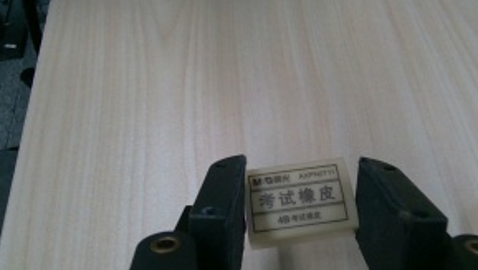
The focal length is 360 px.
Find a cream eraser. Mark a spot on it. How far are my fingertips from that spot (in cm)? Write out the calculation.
Where the fingertips would meet: at (294, 179), depth ≈ 11.2 cm
Cream eraser: at (301, 204), depth ≈ 8.9 cm
Forward = object depth - fingertip depth = 8.9 - 11.2 = -2.3 cm
Right of the fingertips ≈ 0.0 cm
Down from the fingertips ≈ 0.5 cm
Distance = sqrt(forward^2 + right^2 + down^2) = sqrt((-2.3)^2 + 0.0^2 + 0.5^2) = 2.4 cm
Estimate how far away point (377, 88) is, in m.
0.174
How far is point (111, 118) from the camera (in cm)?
17.3
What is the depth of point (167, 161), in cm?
16.2
